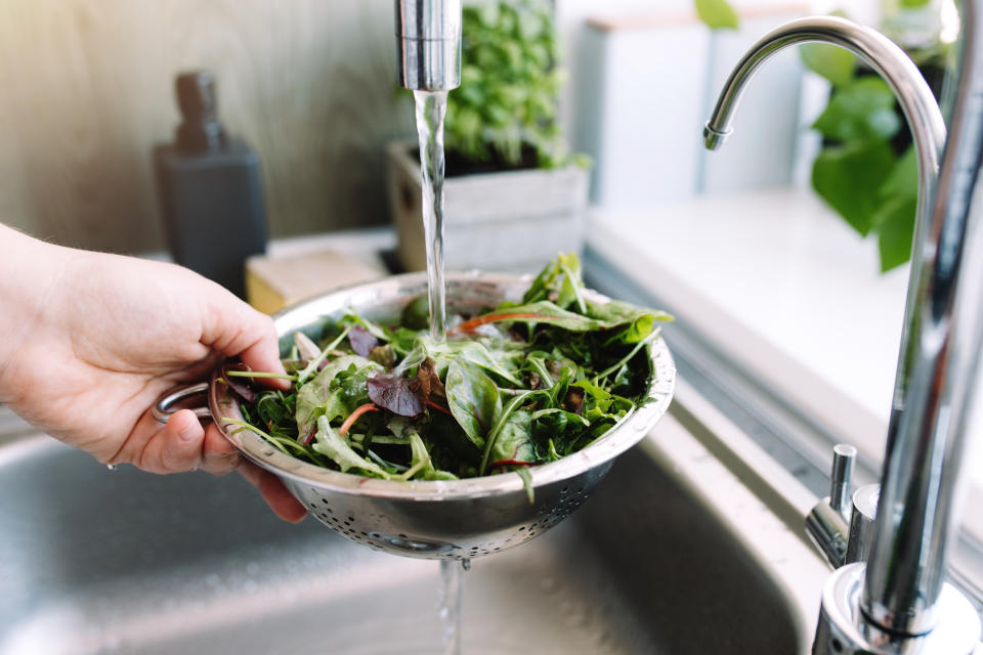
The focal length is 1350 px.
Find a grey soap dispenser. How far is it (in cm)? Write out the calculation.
Pixel: (209, 189)
Opposite edges: (188, 73), (229, 290)
Apparent size = sqrt((229 - 188)**2 + (290 - 73)**2) = 221 px
True size ~ 17.4 cm
Depth = focal length * true size / apparent size = 1350 * 17.4 / 221 = 106.3 cm
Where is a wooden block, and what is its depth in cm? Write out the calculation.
Pixel: (305, 276)
Opposite edges: (246, 287), (384, 264)
Apparent size = sqrt((384 - 246)**2 + (287 - 264)**2) = 140 px
True size ~ 10.8 cm
Depth = focal length * true size / apparent size = 1350 * 10.8 / 140 = 104.1 cm
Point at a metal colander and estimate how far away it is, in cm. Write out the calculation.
Pixel: (433, 503)
Opposite edges: (155, 408), (609, 466)
Apparent size = sqrt((609 - 155)**2 + (466 - 408)**2) = 458 px
True size ~ 22.9 cm
Depth = focal length * true size / apparent size = 1350 * 22.9 / 458 = 67.5 cm
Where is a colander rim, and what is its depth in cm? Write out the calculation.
Pixel: (437, 488)
Opposite edges: (208, 402), (663, 415)
Apparent size = sqrt((663 - 208)**2 + (415 - 402)**2) = 455 px
True size ~ 22.6 cm
Depth = focal length * true size / apparent size = 1350 * 22.6 / 455 = 67.1 cm
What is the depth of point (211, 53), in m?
1.091
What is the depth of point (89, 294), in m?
0.769
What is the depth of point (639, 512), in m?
0.872
